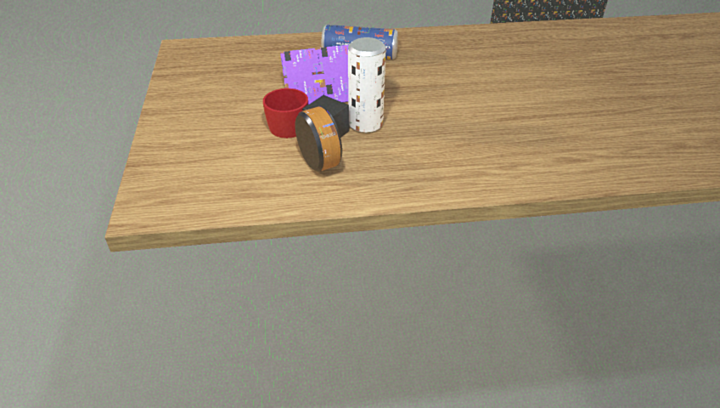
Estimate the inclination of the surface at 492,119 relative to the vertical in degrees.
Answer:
90
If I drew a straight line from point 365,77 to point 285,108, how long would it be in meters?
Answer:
0.154
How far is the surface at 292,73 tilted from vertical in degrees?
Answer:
35
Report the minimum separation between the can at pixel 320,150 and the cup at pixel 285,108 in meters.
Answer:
0.029
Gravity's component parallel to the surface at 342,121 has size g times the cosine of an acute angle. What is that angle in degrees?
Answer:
0
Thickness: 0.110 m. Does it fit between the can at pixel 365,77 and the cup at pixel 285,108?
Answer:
No
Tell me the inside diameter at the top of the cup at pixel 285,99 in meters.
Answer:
0.062
